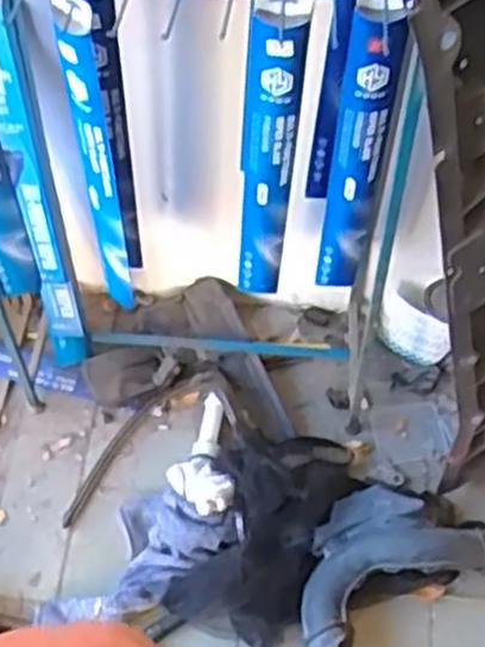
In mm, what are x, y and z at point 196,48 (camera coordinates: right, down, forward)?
(-65, -386, 1238)

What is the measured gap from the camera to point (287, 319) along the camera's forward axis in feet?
5.63

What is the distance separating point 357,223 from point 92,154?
39.4 cm

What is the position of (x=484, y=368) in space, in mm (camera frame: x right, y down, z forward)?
(366, 68, 1343)

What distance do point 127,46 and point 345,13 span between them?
0.34 meters

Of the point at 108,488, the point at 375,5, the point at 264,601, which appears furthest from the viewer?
the point at 108,488

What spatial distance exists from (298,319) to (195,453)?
1.175 ft

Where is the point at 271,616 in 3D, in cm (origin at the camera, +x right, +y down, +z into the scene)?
(4.5, 46.0, 138.4)

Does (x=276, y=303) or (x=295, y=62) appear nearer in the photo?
(x=295, y=62)

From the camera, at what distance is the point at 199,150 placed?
1414 millimetres

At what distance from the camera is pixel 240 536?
1.40 meters

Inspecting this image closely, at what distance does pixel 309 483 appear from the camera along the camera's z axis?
1480mm

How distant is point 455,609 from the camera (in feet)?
4.69

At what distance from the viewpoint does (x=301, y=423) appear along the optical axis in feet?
5.36

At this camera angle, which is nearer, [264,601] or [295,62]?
[295,62]

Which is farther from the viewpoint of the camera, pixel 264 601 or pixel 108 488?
pixel 108 488

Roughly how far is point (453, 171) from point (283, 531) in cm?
68.1

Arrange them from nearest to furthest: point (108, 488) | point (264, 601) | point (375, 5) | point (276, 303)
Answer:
point (375, 5)
point (264, 601)
point (108, 488)
point (276, 303)

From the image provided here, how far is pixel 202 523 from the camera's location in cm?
142.5

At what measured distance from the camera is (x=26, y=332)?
1.65m

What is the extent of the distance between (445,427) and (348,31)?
0.82 m

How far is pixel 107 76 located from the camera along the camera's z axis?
1.06 meters

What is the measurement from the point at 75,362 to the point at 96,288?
0.17 metres
